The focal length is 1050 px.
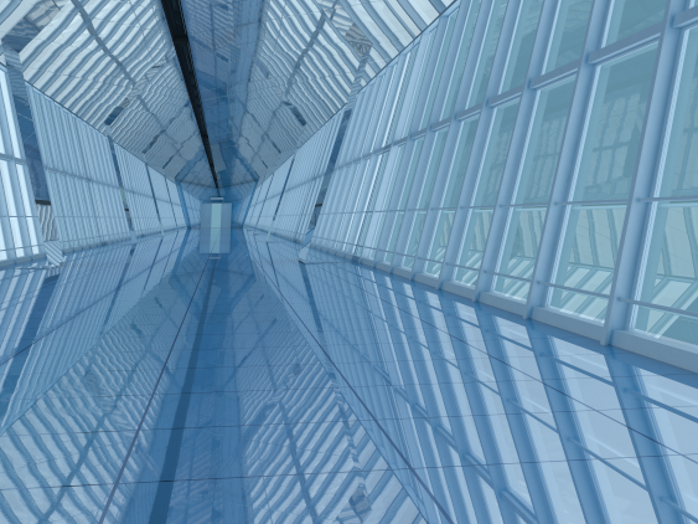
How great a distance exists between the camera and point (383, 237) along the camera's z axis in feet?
64.5

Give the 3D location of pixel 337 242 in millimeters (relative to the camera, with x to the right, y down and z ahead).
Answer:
(-221, -378, 22105)

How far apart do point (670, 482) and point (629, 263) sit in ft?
13.1

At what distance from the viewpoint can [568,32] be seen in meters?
28.8

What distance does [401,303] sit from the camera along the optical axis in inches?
457

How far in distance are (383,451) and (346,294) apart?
27.8 feet

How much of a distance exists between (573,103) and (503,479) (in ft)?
20.4

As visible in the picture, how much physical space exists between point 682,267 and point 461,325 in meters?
21.7

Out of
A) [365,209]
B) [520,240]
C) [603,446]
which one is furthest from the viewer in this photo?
[520,240]

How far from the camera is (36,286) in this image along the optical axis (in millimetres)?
15654

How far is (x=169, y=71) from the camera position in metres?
21.2

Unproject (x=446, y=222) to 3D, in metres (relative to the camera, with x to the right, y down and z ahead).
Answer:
(2.39, -0.89, 27.08)

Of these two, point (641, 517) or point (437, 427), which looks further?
point (437, 427)

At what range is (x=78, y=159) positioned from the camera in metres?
38.6

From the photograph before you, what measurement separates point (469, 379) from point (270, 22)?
11546 millimetres

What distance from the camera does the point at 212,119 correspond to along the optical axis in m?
32.0

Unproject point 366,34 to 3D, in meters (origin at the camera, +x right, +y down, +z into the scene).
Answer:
(0.29, -4.14, 20.27)

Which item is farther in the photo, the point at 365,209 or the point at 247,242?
the point at 247,242

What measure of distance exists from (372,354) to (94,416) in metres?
2.44

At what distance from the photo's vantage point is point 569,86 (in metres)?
27.6

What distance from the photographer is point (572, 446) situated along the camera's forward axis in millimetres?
4527

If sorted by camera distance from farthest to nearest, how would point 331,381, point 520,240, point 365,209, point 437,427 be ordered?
point 520,240, point 365,209, point 331,381, point 437,427

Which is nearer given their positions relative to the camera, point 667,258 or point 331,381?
point 331,381
